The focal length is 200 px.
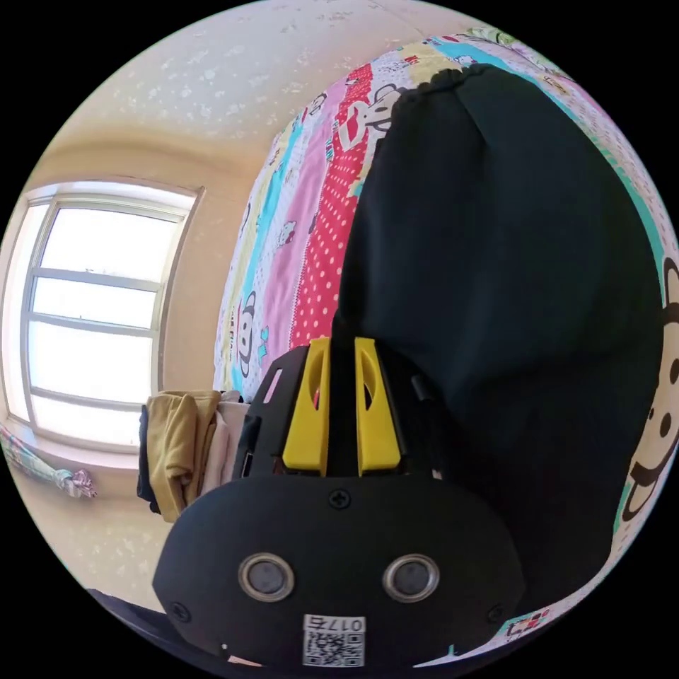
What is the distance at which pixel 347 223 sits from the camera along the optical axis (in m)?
0.191

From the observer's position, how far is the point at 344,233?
0.192 metres

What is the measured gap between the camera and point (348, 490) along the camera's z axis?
47 mm

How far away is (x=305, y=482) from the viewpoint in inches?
1.92

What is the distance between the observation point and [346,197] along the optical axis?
0.196 meters

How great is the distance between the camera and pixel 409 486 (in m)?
0.047
